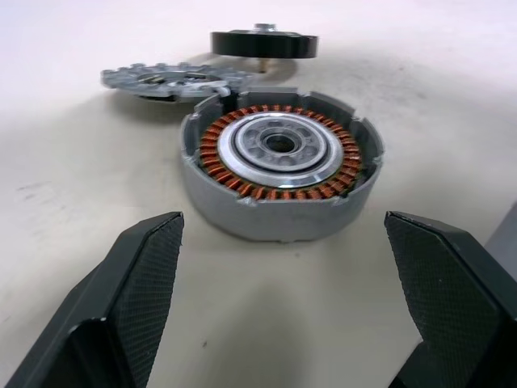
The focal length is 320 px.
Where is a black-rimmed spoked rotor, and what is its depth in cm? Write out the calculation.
Pixel: (265, 44)
Edges: (211, 48), (317, 48)
Size in the image = 317 − 211 = 106 px
Physical size ≈ 7.7 cm
Depth = focal length × physical size ÷ size in the image = 320 × 7.7 ÷ 106 = 23.2 cm
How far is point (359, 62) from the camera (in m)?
0.272
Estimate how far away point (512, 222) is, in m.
0.149
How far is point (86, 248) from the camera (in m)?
0.125
